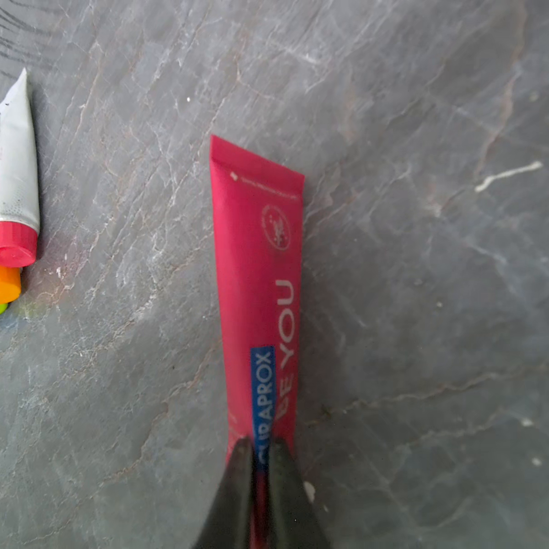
To point right at the toothpaste tube near (259, 285), I need to shift 0.0 centimeters to the right and 4.5 centimeters up.
In the gripper's forward direction, the gap from the tips to the toothpaste tube near (259, 285) measures 1.8 centimeters.
